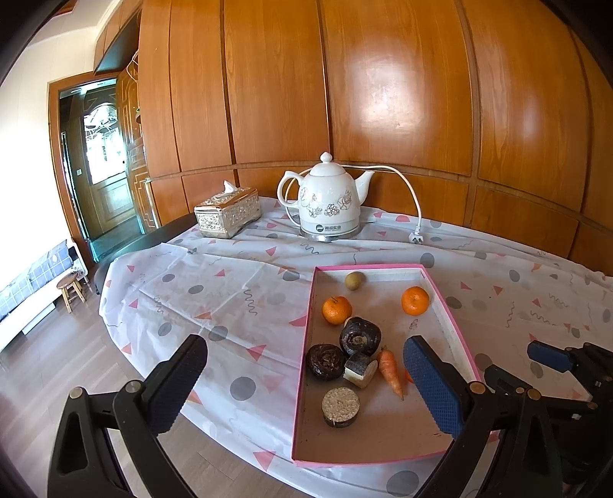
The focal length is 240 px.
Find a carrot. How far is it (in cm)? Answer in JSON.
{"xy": [390, 372], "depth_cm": 22.2}
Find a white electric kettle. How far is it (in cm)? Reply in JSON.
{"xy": [328, 205], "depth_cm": 50.2}
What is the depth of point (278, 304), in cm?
36.6
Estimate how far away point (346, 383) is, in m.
0.232
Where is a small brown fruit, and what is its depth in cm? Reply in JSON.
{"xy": [353, 280], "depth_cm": 36.9}
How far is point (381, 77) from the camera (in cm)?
42.3
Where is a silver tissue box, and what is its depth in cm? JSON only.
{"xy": [228, 215], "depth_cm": 59.5}
